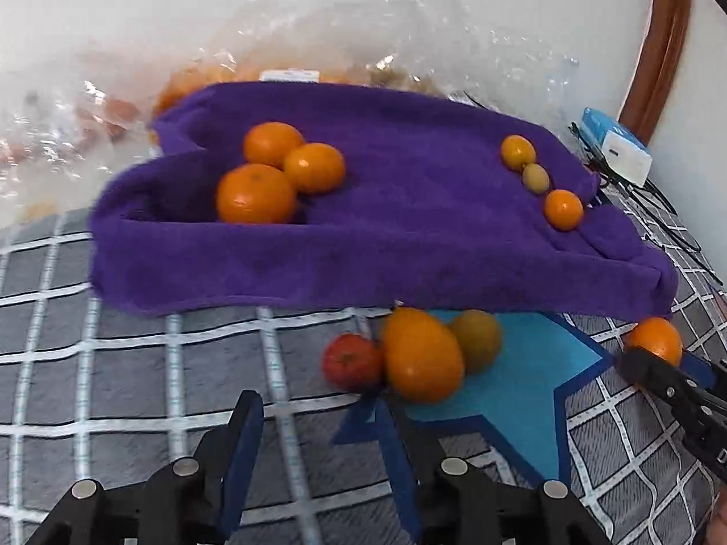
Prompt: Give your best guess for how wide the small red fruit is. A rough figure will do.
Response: Roughly 1 in.

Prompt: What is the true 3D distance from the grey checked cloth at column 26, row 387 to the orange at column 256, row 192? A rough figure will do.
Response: Roughly 6 in.

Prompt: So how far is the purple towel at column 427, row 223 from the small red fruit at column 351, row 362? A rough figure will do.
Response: Roughly 4 in.

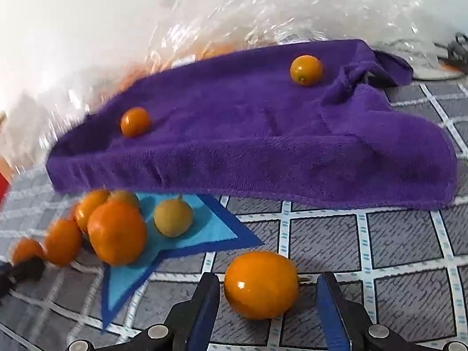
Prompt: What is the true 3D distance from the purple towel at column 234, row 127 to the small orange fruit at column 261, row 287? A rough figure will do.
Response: Roughly 6 in.

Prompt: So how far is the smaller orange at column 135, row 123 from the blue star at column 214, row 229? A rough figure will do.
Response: Roughly 7 in.

